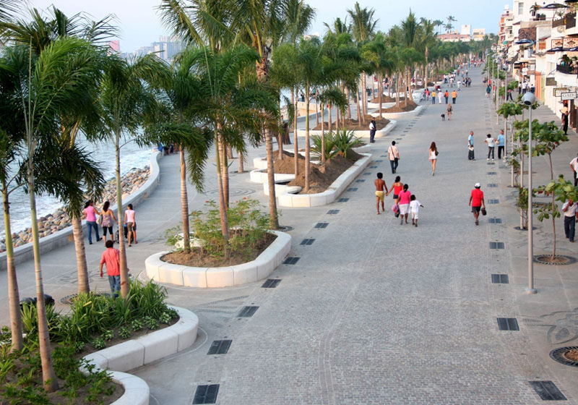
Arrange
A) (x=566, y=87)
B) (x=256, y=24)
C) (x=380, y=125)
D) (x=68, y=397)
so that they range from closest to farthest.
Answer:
(x=68, y=397) < (x=256, y=24) < (x=566, y=87) < (x=380, y=125)

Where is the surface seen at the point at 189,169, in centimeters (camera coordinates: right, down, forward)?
(-225, -74, 1439)

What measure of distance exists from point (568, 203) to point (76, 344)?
39.0ft

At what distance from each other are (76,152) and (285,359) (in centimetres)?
467

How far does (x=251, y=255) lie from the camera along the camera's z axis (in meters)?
14.7

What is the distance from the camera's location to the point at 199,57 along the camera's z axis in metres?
14.2

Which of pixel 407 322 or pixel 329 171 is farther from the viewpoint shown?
pixel 329 171

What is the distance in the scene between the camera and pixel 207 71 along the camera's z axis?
1433 cm

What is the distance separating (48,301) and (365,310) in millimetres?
5995

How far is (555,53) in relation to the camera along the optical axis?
45.3 metres

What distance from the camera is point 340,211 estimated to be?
2056 centimetres

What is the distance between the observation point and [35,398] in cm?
776

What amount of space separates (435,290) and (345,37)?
2652cm

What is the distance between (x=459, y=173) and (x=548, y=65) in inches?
1178

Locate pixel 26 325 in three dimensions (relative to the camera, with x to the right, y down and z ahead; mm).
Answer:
(-4039, 1895, 9773)

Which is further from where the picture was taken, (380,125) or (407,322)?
(380,125)

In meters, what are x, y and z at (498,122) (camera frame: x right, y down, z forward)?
(13.89, -5.28, 42.06)

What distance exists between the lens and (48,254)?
17.1 meters

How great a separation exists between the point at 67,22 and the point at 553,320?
33.0ft

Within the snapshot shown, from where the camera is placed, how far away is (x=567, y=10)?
35188 mm

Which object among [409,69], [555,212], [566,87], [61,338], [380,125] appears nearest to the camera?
[61,338]

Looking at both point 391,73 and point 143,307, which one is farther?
point 391,73

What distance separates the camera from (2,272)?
15.4 m
